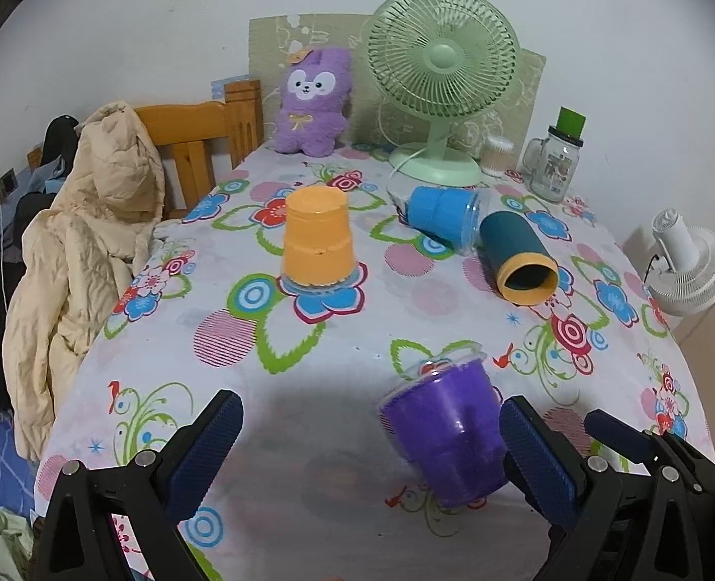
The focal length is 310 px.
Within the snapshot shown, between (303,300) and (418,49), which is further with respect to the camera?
(418,49)

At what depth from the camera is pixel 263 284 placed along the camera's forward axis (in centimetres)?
28.5

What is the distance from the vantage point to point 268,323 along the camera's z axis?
0.254m

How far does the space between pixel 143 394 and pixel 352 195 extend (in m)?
0.353

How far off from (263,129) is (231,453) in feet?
2.073

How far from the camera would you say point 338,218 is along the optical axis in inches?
9.65

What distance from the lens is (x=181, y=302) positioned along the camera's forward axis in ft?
0.868

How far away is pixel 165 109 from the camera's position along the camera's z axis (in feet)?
1.673

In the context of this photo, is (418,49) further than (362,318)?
Yes

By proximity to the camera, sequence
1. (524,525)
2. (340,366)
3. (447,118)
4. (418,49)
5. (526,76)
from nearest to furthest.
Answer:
(524,525) → (340,366) → (418,49) → (447,118) → (526,76)

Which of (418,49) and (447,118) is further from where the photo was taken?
(447,118)

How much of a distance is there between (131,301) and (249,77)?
52.0 centimetres

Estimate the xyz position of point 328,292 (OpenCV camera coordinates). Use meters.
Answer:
(-0.027, 0.001, 0.284)

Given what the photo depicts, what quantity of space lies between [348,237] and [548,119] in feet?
1.883

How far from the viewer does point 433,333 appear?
0.840 feet

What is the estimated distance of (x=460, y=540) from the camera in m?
0.137

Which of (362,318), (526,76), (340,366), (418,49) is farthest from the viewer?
(526,76)

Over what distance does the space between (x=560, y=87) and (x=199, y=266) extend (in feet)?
2.396

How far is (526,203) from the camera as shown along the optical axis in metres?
0.466

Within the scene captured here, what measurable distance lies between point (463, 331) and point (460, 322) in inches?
0.40

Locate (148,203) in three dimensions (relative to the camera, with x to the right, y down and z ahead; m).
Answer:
(-0.502, -0.214, 0.599)

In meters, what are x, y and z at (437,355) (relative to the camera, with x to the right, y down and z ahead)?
(0.065, 0.052, 0.240)

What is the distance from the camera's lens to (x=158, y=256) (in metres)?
0.309
